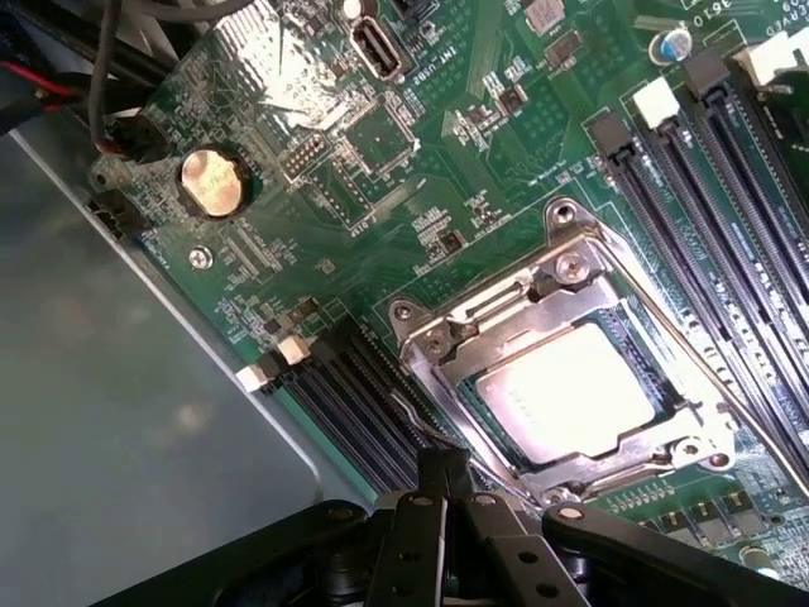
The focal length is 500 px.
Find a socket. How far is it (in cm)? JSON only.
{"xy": [569, 367], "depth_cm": 14.7}
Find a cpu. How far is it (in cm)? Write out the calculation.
Pixel: (579, 396)
Edges: (509, 433), (629, 368)
Span in pixels = sqrt((629 - 509)**2 + (433 - 368)**2) = 136 px
Actual span ~ 4.2 cm
Distance = focal length * actual span / span in pixels = 500 * 4.2 / 136 = 15.4 cm
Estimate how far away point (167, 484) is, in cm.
14.0
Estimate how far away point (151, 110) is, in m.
0.150
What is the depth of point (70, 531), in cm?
11.6
